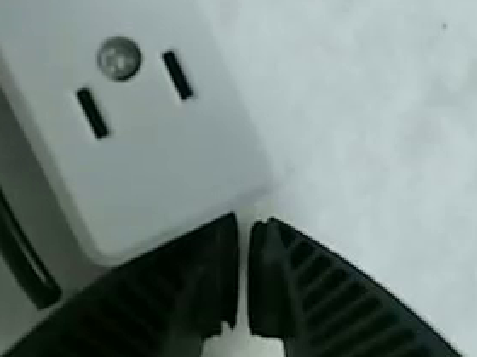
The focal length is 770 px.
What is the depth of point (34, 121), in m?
0.105
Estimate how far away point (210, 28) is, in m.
0.111
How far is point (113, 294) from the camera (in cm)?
10.4
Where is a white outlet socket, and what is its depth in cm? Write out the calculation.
Position in the image: (106, 60)
Endpoints: (11, 102), (200, 12)
Size in the image = √((200 − 11)² + (102 − 12)²) = 209 px
Actual size ≈ 2.9 cm
Distance from the camera = focal length × actual size ÷ size in the image = 770 × 2.9 ÷ 209 = 10.7 cm
